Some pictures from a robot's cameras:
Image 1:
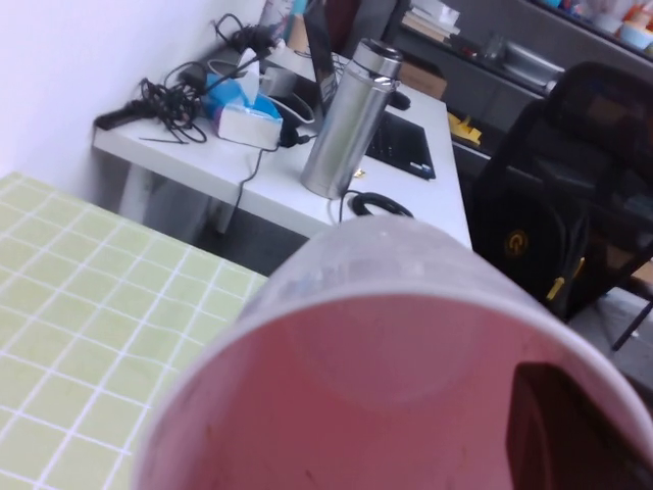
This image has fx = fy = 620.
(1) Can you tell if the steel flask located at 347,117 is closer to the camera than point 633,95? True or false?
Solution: True.
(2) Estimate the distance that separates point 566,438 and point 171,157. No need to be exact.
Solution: Approx. 3 ft.
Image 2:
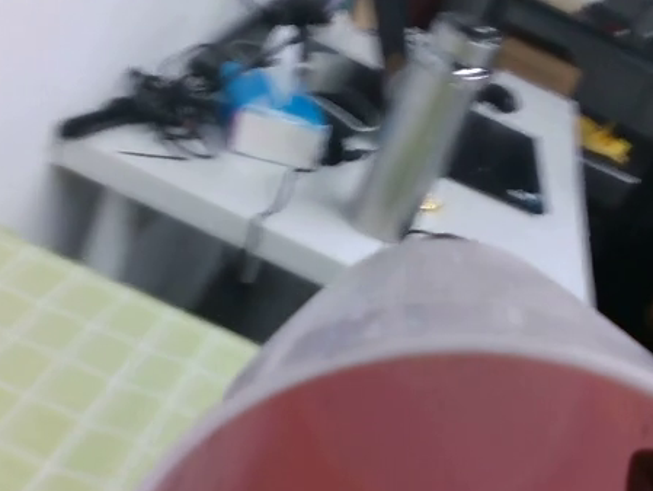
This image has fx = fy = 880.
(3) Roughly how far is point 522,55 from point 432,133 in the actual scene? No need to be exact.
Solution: Approx. 5 ft.
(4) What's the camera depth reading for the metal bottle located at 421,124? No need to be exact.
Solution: Approx. 3 ft.
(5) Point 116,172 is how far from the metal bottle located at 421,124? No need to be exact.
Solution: Approx. 1 ft.
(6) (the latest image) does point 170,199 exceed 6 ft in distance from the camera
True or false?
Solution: False.
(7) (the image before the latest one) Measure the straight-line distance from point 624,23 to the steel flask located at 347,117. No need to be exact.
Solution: Approx. 6 ft.
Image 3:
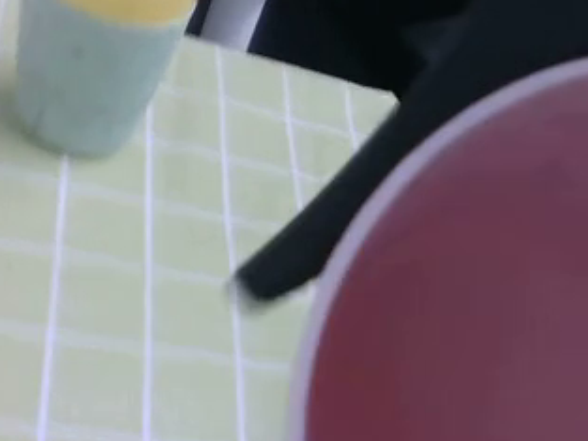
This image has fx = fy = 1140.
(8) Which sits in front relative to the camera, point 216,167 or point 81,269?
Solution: Point 81,269.
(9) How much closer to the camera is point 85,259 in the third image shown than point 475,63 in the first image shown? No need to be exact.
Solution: 7 ft.
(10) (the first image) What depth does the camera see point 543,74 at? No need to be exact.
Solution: Approx. 8 ft.
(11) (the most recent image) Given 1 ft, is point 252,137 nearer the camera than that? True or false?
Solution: False.
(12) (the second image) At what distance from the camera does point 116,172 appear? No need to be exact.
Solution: Approx. 3 ft.
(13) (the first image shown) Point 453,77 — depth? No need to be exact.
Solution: Approx. 8 ft.
